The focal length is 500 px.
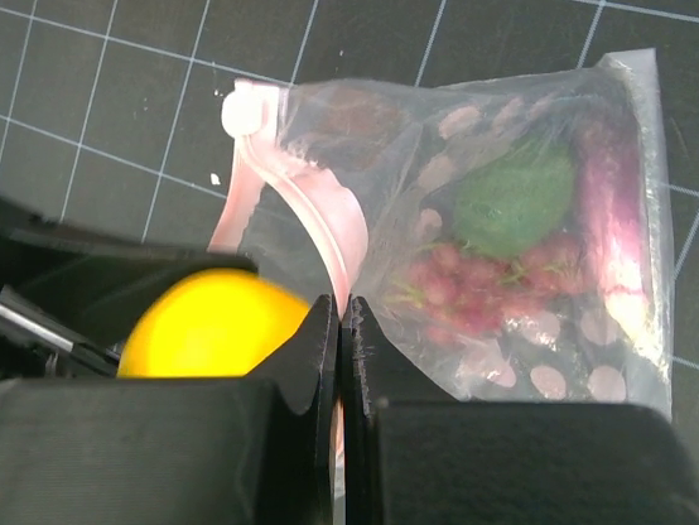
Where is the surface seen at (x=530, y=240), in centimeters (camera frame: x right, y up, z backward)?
(12.7, 1.6, -34.5)

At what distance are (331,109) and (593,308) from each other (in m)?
0.242

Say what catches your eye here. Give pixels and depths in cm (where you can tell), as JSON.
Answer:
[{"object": "black grid mat", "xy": [71, 71], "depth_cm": 48.4}, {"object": "crinkly clear zip-top bag", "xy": [519, 121]}]

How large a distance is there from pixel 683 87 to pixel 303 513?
1.221 feet

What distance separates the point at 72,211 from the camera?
493 millimetres

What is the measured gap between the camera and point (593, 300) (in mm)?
334

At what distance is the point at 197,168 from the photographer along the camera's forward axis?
0.443 metres

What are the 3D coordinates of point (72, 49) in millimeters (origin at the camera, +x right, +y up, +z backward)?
(-277, 212, -483)

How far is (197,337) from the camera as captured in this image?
166 mm

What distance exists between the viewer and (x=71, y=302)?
0.185m

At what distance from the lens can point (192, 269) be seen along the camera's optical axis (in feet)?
0.631

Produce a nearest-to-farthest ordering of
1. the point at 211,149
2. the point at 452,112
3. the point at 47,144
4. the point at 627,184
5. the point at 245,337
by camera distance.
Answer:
the point at 245,337 → the point at 627,184 → the point at 452,112 → the point at 211,149 → the point at 47,144

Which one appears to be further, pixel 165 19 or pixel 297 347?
pixel 165 19

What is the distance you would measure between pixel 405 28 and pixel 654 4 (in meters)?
0.170

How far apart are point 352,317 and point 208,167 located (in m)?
0.355

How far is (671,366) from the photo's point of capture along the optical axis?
333 mm

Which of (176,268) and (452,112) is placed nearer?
(176,268)

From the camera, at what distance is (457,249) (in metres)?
0.361
